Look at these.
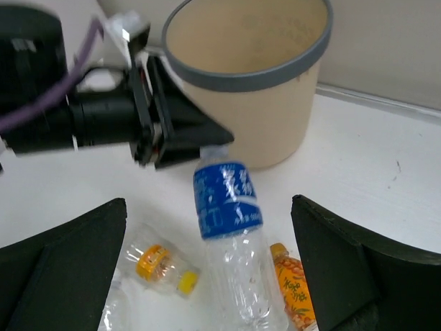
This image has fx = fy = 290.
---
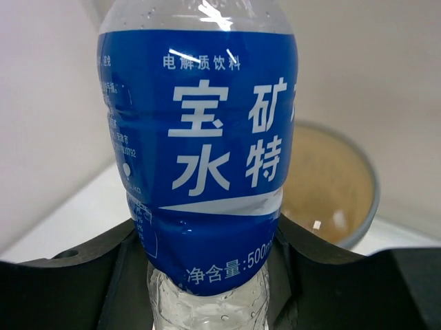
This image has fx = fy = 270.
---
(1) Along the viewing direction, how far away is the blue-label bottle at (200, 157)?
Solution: 68 millimeters.
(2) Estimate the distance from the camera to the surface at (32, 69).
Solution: 600 millimeters.
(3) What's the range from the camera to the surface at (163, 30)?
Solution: 60 millimeters.
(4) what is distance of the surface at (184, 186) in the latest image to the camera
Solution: 71 millimeters.
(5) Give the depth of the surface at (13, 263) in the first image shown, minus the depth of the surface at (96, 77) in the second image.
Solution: -656 millimeters.
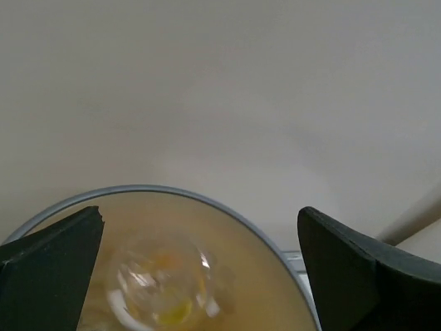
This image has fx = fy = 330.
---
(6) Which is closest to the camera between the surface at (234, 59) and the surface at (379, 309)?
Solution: The surface at (379, 309).
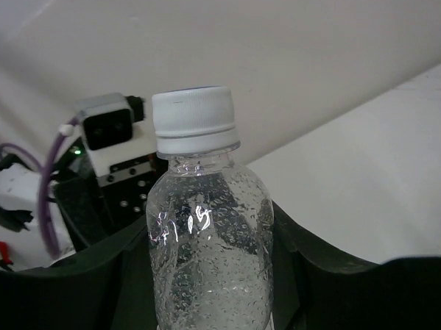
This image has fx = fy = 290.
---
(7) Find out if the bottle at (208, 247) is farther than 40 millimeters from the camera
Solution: Yes.
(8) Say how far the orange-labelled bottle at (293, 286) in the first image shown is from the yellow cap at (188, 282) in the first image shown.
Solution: 158 millimeters.
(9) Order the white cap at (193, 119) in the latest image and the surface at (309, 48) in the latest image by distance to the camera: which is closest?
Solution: The white cap at (193, 119) in the latest image.
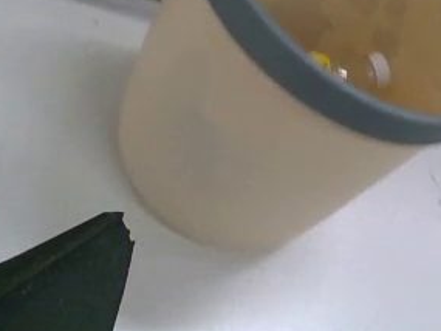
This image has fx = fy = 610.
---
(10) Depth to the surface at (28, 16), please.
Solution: 570 millimeters.
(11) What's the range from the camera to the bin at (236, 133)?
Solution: 384 millimeters.
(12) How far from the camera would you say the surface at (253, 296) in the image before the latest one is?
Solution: 101 millimeters.
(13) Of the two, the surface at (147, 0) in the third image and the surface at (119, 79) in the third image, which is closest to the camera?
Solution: The surface at (147, 0) in the third image.
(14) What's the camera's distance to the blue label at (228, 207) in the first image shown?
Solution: 269 millimeters.
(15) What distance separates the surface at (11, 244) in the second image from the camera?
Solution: 652 millimeters.
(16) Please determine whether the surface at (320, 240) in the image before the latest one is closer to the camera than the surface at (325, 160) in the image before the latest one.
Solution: Yes.
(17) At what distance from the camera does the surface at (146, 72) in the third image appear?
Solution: 287 millimeters.
